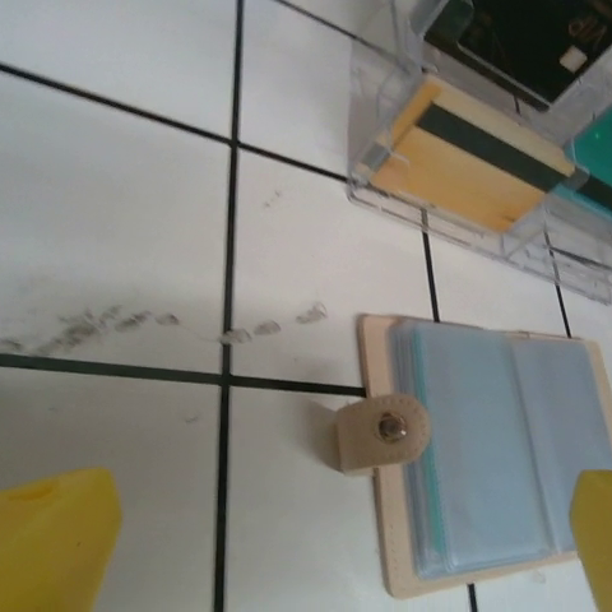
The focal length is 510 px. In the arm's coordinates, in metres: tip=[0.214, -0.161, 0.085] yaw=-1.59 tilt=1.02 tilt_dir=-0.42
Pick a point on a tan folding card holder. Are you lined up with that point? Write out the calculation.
Tan folding card holder: pixel (404, 585)
Where the gripper would land if it went straight down: (207, 512)
Error right in the image ≈ 0.072 m
Error up in the image ≈ -0.022 m
Image right, in the arm's axes = (cos(yaw), sin(yaw)) = (cos(-1.59), sin(-1.59)) = (-0.019, -1.000)
Image up, in the arm's axes = (-sin(yaw), cos(yaw)) = (1.000, -0.019)
Move = error right × image right + error up × image up = 0.072 × (-0.019, -1.000) + (-0.022) × (1.000, -0.019) = (-0.023, -0.072) m
New position = tip + move = (0.214, -0.161) + (-0.023, -0.072) = (0.191, -0.233) m
Distance to move = √((-0.023)² + (-0.072)²) = 0.076 m
Lined up (within 0.02 m)? 0.076 ≥ 0.02, so no
